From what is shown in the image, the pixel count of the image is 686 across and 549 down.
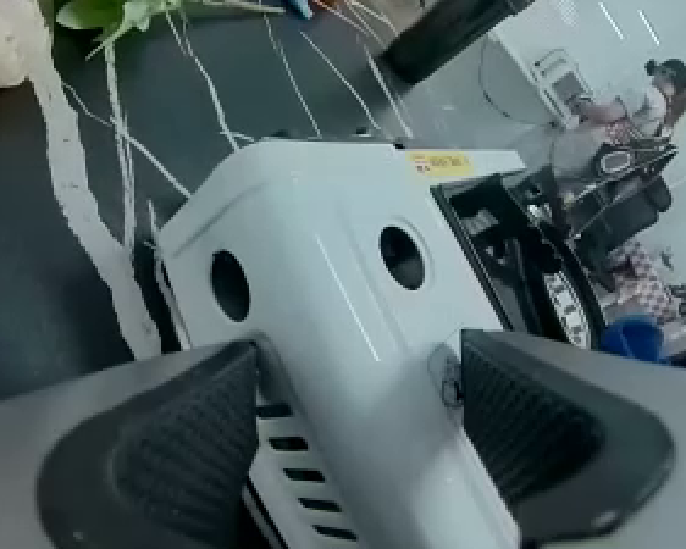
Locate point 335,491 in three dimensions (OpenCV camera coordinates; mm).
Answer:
(-2, 61, 104)

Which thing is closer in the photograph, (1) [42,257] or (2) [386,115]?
(1) [42,257]

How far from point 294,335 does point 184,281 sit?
1.63 inches

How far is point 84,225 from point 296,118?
0.167 meters

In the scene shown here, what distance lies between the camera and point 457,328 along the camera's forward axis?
0.391ft

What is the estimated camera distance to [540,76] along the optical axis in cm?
183.7

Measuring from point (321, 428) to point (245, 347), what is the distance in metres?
0.029

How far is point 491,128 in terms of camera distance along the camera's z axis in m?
2.275

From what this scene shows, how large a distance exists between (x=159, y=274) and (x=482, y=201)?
0.465 ft

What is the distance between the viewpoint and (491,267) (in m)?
0.157

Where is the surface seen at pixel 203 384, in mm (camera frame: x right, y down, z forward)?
(-29, 24, 79)

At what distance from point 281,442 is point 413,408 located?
0.134 ft

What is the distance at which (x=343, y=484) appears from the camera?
10.1 cm

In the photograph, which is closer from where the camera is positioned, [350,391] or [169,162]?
[350,391]

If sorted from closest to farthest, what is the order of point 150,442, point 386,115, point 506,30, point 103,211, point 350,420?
point 150,442, point 350,420, point 103,211, point 386,115, point 506,30

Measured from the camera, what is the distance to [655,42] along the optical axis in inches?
66.40

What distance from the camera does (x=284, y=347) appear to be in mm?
112

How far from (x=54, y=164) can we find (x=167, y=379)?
11.8 cm

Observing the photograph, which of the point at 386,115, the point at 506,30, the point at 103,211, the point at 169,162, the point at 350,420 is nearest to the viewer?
the point at 350,420

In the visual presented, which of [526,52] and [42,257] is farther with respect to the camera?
[526,52]

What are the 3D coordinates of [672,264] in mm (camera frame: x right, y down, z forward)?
(2949, 122, 2737)

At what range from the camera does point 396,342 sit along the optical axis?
0.358 feet

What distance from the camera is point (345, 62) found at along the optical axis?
0.338 metres
